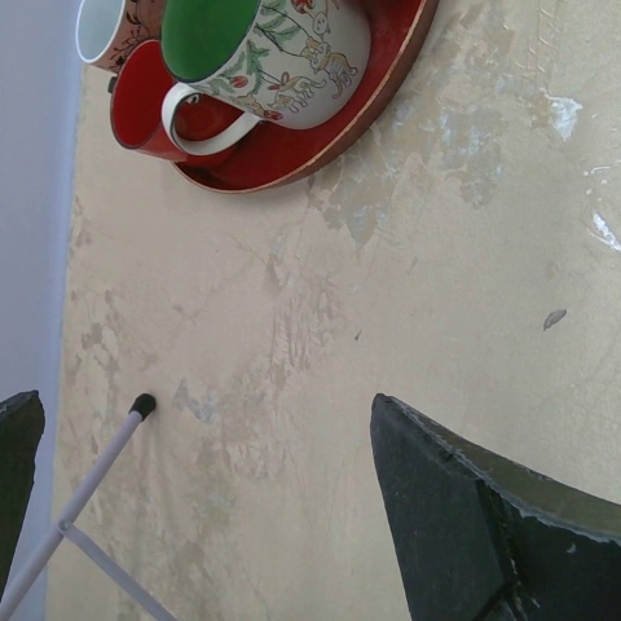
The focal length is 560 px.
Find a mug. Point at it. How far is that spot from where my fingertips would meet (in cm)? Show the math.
Where the fingertips would meet: pixel (206, 406), depth: about 14.8 cm
Mug: pixel (271, 54), depth: about 33.9 cm
Ahead = object depth - fingertip depth = 33.9 - 14.8 = 19.1 cm
Right of the fingertips: about 2.9 cm
Down from the fingertips: about -18.4 cm
Total distance = sqrt(ahead^2 + right^2 + down^2) = sqrt(19.1^2 + 2.9^2 + (-18.4)^2) = 26.7 cm
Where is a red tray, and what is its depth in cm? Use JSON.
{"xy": [278, 155], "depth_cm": 44.2}
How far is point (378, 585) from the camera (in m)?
0.365
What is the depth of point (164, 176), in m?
0.561
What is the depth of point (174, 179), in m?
0.551
